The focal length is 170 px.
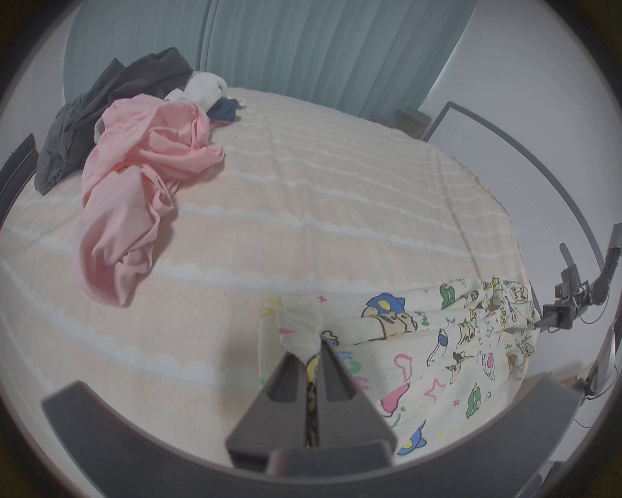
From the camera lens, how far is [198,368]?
0.090 m

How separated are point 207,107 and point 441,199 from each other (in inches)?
25.45

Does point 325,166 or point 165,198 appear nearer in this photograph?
point 165,198

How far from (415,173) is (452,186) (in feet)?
0.593

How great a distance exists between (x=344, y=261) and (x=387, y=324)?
0.085 metres

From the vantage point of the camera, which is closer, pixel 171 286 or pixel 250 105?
pixel 171 286

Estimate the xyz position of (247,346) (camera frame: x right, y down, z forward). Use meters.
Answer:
(-0.048, 0.073, 0.111)

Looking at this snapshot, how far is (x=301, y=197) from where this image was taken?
0.732 feet

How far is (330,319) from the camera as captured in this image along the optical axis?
0.380ft

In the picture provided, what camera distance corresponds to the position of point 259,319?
0.409 ft

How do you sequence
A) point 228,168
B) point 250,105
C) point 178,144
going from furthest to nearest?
point 250,105
point 228,168
point 178,144

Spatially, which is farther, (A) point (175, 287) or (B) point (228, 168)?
(B) point (228, 168)

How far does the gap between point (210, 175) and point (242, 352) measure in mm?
220

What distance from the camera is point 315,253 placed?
0.576 ft

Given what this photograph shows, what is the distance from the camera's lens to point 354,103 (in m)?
1.059

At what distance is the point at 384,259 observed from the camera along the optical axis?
20.3cm

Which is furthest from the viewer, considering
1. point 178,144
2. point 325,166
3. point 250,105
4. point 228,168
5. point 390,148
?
point 390,148

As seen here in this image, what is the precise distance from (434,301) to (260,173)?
283 millimetres

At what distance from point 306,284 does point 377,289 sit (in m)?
0.079

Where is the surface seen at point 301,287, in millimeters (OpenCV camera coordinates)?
(-8, 35, 150)

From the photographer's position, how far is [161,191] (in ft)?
0.403

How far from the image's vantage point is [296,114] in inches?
20.15

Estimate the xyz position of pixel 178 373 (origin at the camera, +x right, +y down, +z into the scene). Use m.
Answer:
(-0.095, 0.089, 0.082)
